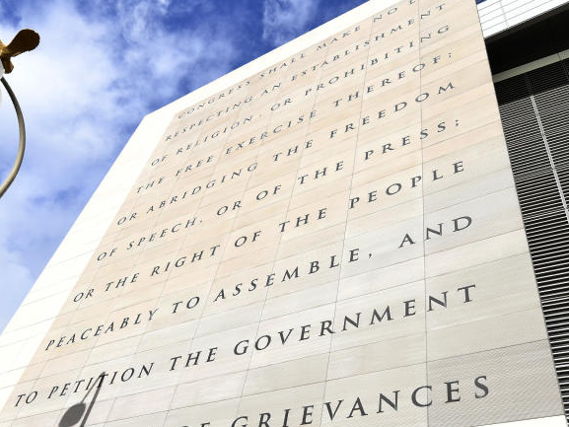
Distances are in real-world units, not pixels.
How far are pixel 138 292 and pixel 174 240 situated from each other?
87.7 inches

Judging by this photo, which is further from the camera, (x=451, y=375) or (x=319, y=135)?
(x=319, y=135)

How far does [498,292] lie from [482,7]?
584 inches

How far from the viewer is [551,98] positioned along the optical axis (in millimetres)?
17562

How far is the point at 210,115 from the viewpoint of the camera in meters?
25.6

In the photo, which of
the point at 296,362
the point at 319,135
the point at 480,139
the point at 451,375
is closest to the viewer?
the point at 451,375

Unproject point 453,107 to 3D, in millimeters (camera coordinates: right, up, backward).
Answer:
(4425, 2763, -15530)

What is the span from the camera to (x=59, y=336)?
57.7ft

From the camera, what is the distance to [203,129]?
24776 mm

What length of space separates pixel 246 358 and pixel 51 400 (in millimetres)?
6421

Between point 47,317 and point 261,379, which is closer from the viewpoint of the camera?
point 261,379

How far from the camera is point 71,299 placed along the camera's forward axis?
19.2 m

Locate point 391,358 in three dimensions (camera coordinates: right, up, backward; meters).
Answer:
(1.97, -2.68, -10.42)

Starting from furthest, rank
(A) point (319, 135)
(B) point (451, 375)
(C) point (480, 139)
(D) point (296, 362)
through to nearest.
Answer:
(A) point (319, 135) → (C) point (480, 139) → (D) point (296, 362) → (B) point (451, 375)

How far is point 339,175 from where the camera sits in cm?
1602

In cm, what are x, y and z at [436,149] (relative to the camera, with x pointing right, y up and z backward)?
(374, 157, -1448)

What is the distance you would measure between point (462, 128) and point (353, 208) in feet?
10.9

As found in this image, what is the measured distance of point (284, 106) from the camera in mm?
21790

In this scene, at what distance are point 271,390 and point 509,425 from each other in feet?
14.9

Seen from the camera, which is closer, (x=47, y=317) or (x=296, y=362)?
(x=296, y=362)

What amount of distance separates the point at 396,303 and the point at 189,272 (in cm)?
700

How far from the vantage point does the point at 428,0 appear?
72.3 ft

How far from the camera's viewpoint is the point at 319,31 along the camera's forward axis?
26.2 meters
